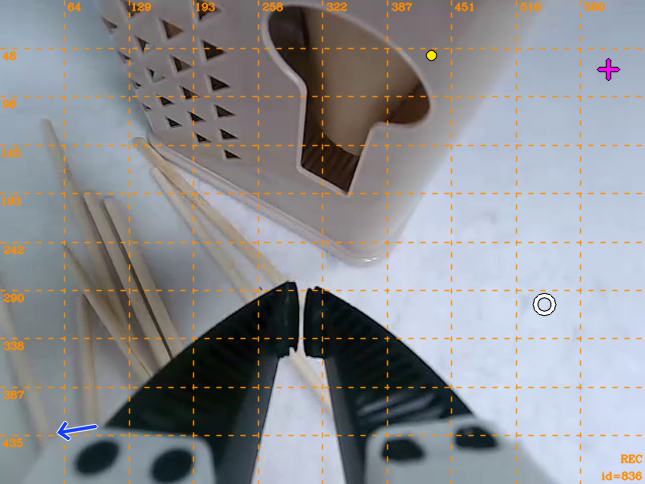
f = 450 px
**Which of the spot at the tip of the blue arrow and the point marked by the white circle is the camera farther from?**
the point marked by the white circle

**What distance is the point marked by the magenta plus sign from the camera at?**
29.5 cm

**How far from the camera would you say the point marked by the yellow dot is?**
10.2 cm

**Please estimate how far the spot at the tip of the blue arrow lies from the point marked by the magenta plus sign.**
36.2 cm

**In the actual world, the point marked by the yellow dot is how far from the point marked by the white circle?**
16.7 cm

